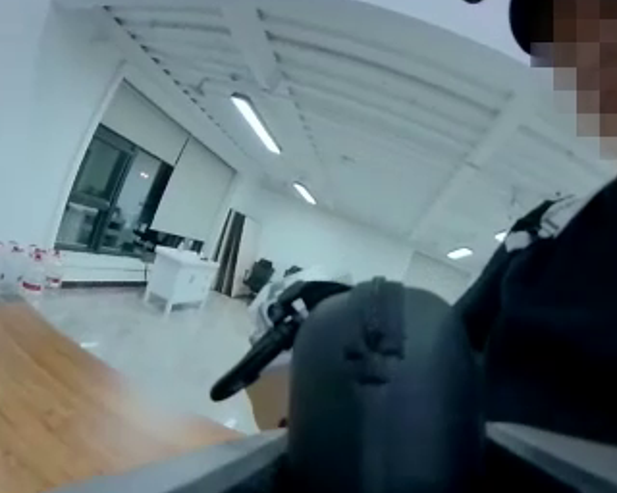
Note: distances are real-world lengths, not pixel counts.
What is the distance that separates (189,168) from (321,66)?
9.842 ft

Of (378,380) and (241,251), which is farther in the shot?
(241,251)

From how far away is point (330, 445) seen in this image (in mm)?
74

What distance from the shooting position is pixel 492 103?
5.059ft

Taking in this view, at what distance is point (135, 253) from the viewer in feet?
13.36

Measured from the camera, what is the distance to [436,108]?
74.40 inches

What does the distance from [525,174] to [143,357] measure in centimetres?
360.2

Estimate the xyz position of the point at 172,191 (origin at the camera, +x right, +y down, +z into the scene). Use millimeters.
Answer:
(-1982, -812, 4297)

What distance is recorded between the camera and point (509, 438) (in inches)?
2.68

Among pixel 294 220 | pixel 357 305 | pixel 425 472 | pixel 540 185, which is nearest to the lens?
pixel 425 472

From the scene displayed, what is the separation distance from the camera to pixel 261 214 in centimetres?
543.3

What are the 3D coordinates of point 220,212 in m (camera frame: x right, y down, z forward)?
(-1.551, -0.604, 5.308)

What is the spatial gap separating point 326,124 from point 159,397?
2733 millimetres

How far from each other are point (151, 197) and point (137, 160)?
0.58 meters

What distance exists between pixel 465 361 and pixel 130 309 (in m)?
3.83

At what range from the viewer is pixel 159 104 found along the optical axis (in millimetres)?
3461

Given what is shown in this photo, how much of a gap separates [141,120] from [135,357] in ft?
8.96

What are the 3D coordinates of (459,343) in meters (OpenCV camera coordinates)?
(0.048, 0.031, 0.082)

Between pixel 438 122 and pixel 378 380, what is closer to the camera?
pixel 378 380

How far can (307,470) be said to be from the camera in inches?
3.01

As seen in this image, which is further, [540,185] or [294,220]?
[294,220]

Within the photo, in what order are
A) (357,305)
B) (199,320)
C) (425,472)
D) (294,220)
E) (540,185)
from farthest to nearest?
(294,220) → (199,320) → (540,185) → (357,305) → (425,472)

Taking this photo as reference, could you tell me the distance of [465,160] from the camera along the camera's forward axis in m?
2.20
